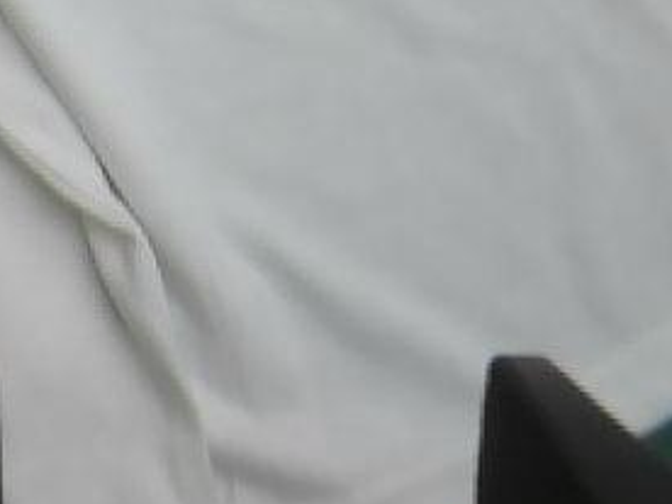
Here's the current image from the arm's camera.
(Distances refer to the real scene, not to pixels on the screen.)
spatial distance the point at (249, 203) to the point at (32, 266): 0.058 m
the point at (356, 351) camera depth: 0.317 m
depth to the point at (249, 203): 0.313 m
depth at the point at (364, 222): 0.322 m
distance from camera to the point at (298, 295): 0.314 m
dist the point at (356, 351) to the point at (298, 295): 0.021 m
